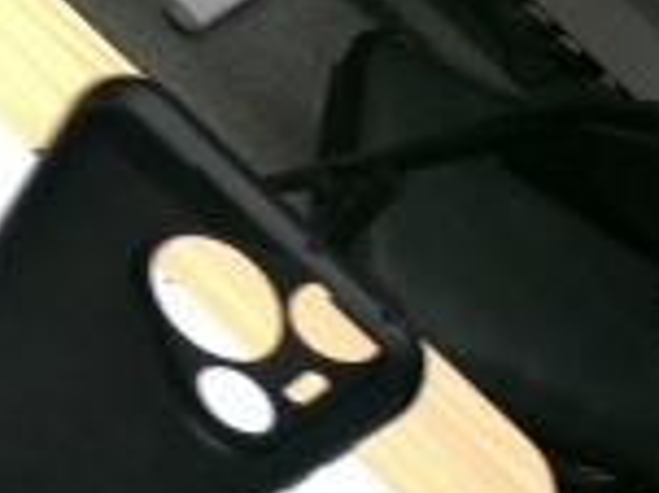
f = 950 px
### Estimate the true distance between pixel (x=634, y=429) and the case at (x=93, y=386).
Roughly 28.1 inches in a straight line.

### Estimate the true distance between pixel (x=621, y=268) and pixel (x=185, y=285).
Roughly 26.3 inches in a straight line.

### Estimate the true distance between pixel (x=229, y=285) and pixel (x=530, y=58).
Roughly 69.5 inches in a straight line.

### Estimate the true distance between pixel (x=530, y=229) and pixel (x=111, y=434).
Roughly 28.5 inches in a straight line.

### Tell me the distance between the camera and the case at (x=93, y=386).
Somewhere near 8.0 inches.

